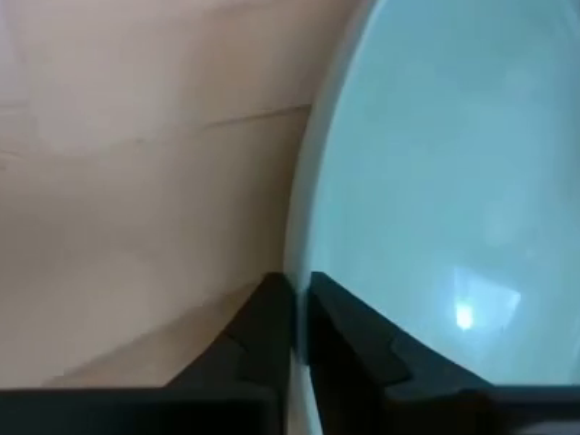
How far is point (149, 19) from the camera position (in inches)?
4.01

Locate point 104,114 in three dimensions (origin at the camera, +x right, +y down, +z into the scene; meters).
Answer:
(-0.040, -0.022, 0.097)

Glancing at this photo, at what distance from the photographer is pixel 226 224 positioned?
0.403 feet

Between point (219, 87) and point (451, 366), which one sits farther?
point (219, 87)

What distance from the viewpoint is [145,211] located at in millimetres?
106

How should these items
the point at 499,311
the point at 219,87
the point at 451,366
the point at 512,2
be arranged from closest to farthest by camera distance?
the point at 451,366 → the point at 219,87 → the point at 512,2 → the point at 499,311

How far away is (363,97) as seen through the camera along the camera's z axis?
13.0 cm

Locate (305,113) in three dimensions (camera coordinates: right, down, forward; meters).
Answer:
(0.004, -0.031, 0.140)

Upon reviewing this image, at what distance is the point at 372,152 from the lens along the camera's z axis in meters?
0.137

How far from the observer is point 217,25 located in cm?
11.5

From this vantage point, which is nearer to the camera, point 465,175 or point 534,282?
point 465,175

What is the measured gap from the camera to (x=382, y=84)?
135 millimetres

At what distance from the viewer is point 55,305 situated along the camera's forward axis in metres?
0.093

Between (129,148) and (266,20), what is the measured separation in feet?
0.176

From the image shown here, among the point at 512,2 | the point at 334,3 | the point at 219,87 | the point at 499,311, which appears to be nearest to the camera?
the point at 219,87

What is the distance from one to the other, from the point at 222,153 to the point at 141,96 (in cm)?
2.6

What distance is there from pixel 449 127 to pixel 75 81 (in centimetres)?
12.1

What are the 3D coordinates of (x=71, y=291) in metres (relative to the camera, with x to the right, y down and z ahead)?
(-0.046, 0.016, 0.095)

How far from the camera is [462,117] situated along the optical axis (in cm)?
16.6

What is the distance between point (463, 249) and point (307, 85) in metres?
0.089

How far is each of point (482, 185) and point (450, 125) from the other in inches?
1.28

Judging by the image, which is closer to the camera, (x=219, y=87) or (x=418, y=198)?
(x=219, y=87)

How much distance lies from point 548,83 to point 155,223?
171 mm
